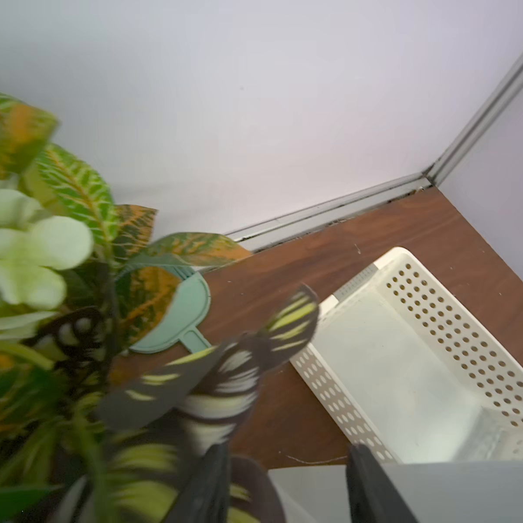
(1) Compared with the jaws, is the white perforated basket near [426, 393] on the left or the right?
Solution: right
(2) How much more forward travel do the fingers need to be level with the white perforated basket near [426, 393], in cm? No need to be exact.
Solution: approximately 23 centimetres
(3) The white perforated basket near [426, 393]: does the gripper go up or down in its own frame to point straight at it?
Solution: down
